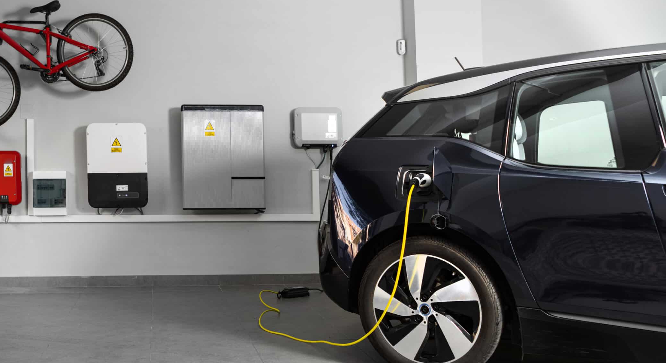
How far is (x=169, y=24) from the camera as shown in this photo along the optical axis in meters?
5.63

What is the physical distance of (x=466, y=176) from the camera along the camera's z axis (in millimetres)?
2606

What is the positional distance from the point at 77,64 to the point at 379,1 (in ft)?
9.94

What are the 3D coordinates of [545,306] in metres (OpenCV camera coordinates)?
(0.86, 0.51, 2.42)

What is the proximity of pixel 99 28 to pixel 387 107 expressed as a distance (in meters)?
3.63

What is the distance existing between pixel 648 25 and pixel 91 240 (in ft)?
20.6

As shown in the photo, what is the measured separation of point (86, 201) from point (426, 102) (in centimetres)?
385

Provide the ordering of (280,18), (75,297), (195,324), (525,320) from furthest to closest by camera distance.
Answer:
(280,18)
(75,297)
(195,324)
(525,320)

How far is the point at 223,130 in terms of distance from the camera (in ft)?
18.1

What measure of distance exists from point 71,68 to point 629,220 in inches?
195

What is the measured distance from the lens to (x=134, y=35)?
558cm

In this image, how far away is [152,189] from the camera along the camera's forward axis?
554cm

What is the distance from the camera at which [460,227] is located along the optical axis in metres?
2.59

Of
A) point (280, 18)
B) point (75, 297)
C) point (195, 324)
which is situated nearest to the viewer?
point (195, 324)

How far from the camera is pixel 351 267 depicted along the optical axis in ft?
9.46

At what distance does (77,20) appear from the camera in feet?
17.3

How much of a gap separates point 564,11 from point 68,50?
508 cm

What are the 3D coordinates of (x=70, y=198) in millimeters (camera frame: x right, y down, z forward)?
(-2471, 158, 5422)

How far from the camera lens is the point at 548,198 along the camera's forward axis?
2393 mm

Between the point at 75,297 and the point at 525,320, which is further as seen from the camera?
the point at 75,297

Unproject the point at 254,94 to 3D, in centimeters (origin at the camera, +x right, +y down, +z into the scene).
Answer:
(-78, -86, 574)

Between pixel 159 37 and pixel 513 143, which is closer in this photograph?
pixel 513 143
